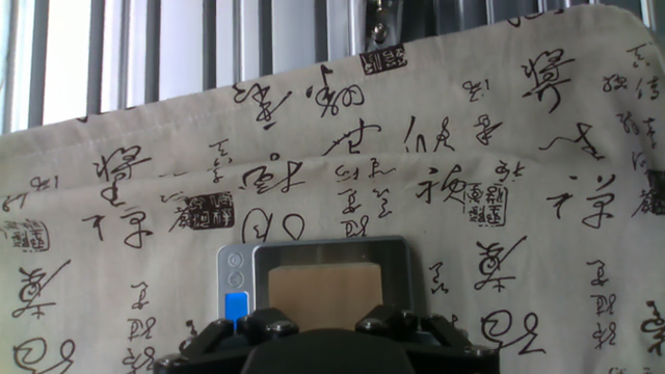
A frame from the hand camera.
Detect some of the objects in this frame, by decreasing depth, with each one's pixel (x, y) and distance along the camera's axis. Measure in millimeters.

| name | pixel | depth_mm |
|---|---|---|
| white vertical blind | [333, 24] | 332 |
| white vertical blind | [293, 21] | 331 |
| white vertical blind | [224, 19] | 330 |
| white vertical blind | [249, 41] | 328 |
| white vertical blind | [181, 49] | 326 |
| white vertical blind | [112, 39] | 325 |
| white vertical blind | [136, 46] | 325 |
| white vertical blind | [68, 39] | 324 |
| white vertical blind | [23, 53] | 322 |
| silver digital scale | [243, 270] | 298 |

